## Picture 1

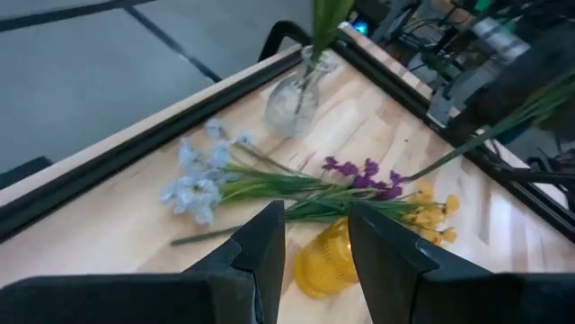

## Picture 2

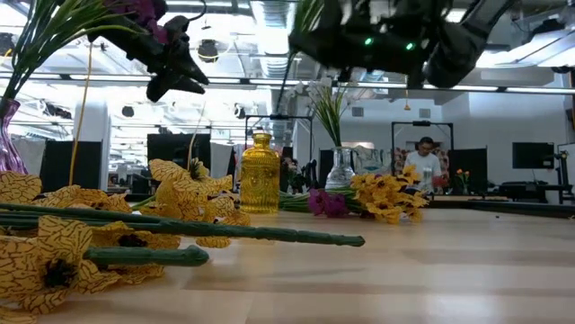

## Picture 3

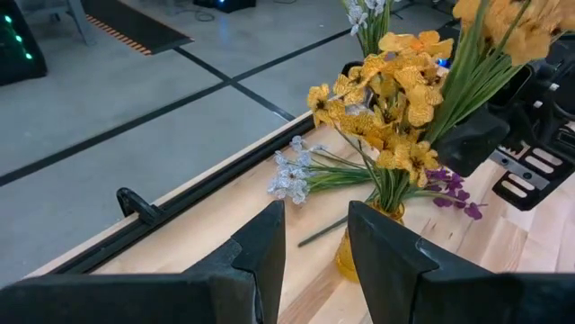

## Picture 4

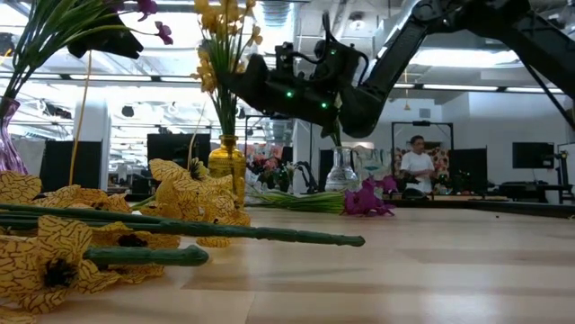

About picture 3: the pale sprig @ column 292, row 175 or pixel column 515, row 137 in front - Pixel column 515, row 137.
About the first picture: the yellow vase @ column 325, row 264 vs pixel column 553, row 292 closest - Pixel column 553, row 292.
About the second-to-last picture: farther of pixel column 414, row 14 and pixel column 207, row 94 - Pixel column 414, row 14.
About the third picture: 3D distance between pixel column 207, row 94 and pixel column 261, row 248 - 208 cm.
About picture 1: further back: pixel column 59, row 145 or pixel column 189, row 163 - Pixel column 59, row 145.
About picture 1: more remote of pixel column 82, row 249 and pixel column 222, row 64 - Pixel column 222, row 64.
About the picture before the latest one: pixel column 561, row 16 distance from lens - 15 cm.
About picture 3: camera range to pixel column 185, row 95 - 196 cm.
